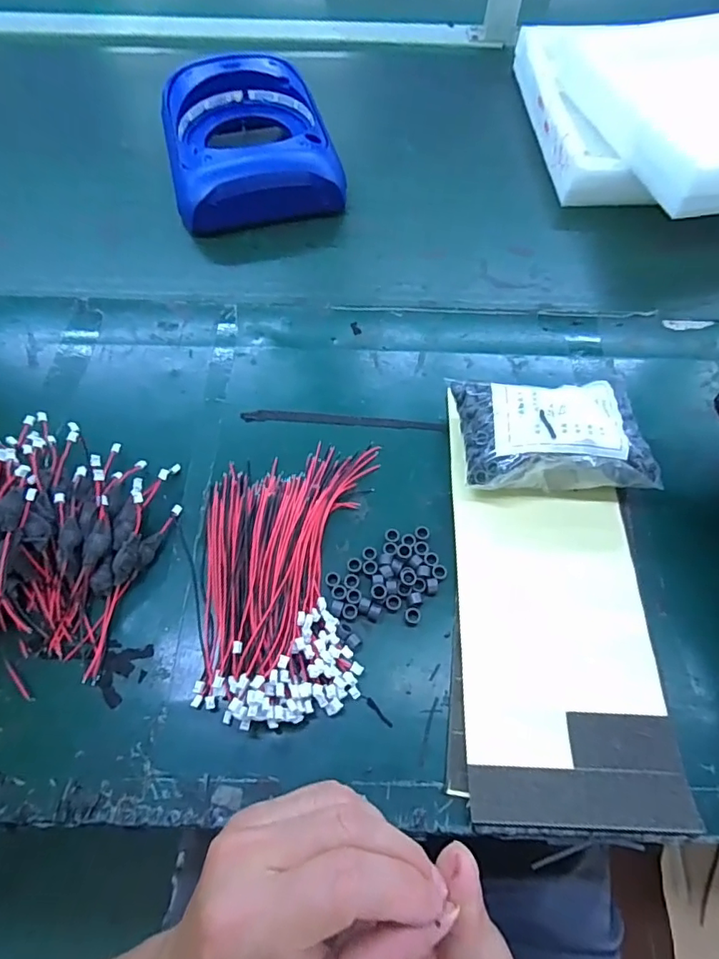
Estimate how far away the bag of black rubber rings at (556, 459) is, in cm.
38.8
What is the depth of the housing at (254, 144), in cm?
56.5
